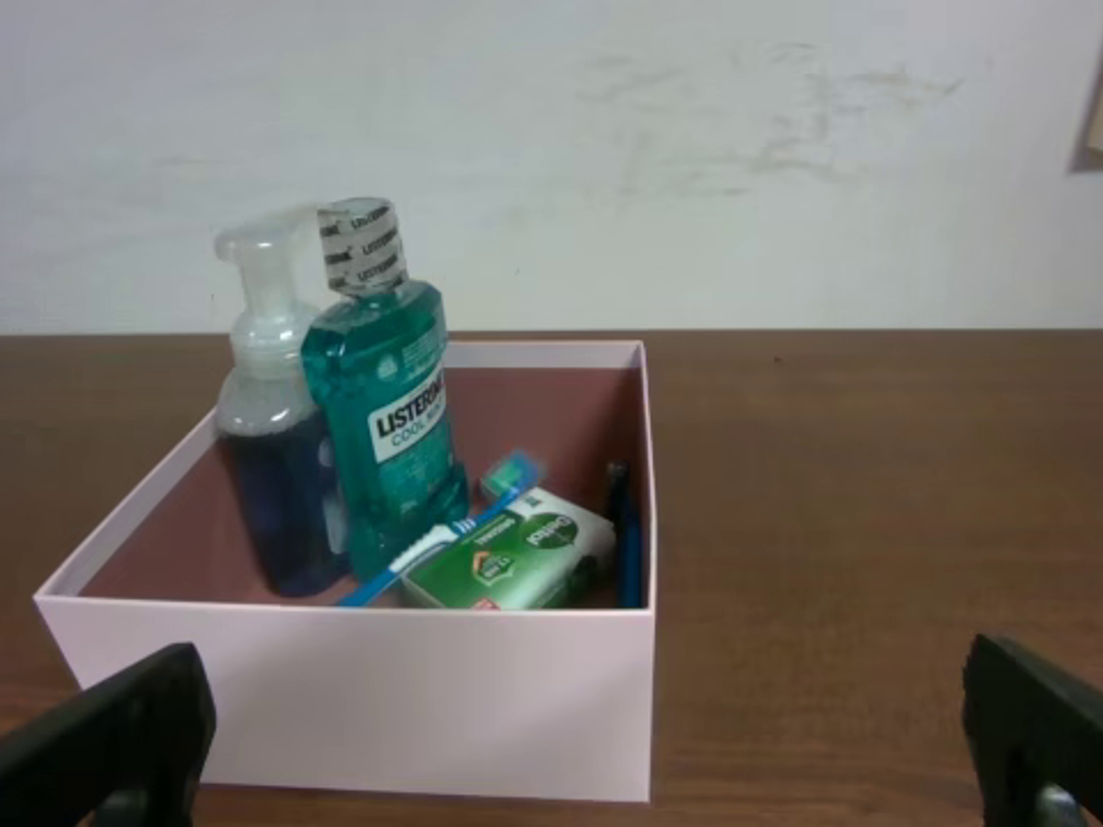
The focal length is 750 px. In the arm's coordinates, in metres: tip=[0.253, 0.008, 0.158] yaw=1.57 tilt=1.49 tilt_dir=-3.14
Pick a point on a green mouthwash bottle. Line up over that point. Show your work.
Green mouthwash bottle: pixel (378, 336)
Spot straight below the gripper: below the picture
Error right in the picture ≈ -0.079 m
Error up in the picture ≈ 0.212 m
Picture right, in the arm's axes = (cos(yaw), sin(yaw)) = (cos(1.57), sin(1.57)) = (0.001, 1.000)
Picture up, in the arm's axes = (-sin(yaw), cos(yaw)) = (-1.000, 0.001)
Move = error right × picture right + error up × picture up = -0.079 × (0.001, 1.000) + 0.212 × (-1.000, 0.001) = (-0.212, -0.079) m
Goal = tip + move = (0.253, 0.008) + (-0.212, -0.079) = (0.041, -0.071) m
Length of the move = √((-0.212)² + (-0.079)²) = 0.226 m
Lined up already (within 0.02 m)? 0.226 ≥ 0.02, so no
